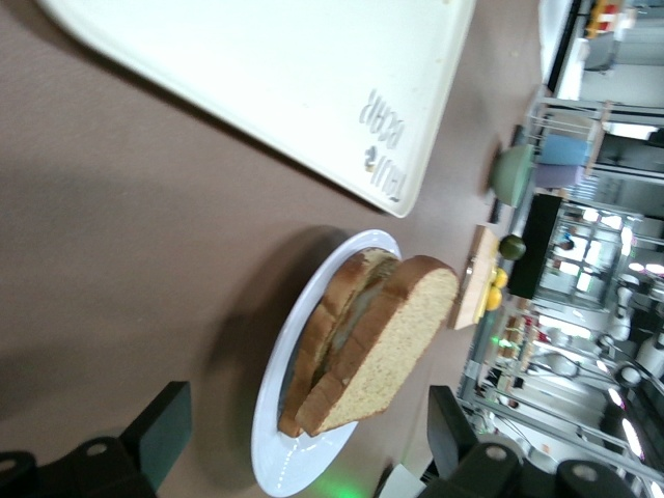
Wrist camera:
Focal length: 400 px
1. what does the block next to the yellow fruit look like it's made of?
it looks like wood
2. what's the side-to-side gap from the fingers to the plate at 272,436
left by 0.033 meters
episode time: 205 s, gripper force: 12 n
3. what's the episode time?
the episode time is 205 s.
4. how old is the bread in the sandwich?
can't tell from a photo
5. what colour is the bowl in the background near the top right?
the bowl is a pale green.
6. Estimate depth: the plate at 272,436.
0.272 meters
